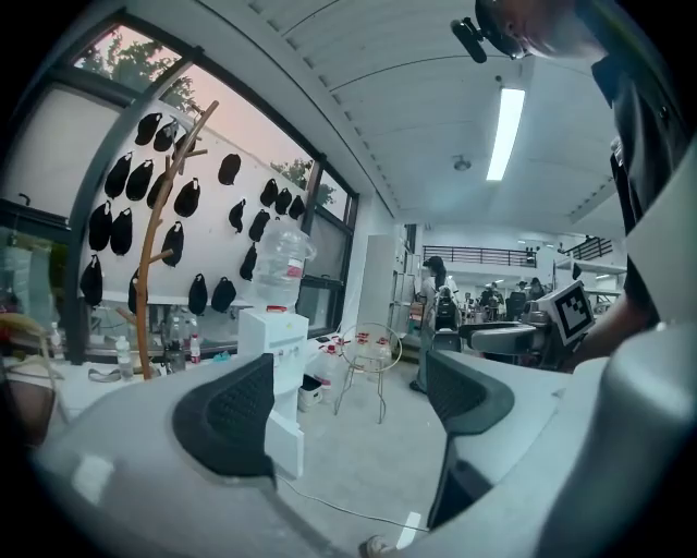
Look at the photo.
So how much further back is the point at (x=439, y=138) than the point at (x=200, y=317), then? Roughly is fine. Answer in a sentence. The additional distance from the camera to the point at (x=439, y=138), beyond the point at (x=200, y=317), is 0.6 meters.
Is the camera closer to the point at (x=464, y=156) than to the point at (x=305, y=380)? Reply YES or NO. NO
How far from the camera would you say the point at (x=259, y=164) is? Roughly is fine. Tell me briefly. The depth of the point at (x=259, y=164) is 1.2 meters.
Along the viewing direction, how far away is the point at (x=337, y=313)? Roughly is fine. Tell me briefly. The point at (x=337, y=313) is at a depth of 2.4 meters.
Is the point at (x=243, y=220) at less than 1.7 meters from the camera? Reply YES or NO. YES
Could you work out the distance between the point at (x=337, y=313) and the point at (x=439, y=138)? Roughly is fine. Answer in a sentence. In the real scene, the point at (x=337, y=313) and the point at (x=439, y=138) are separated by 2.7 meters, point to point.
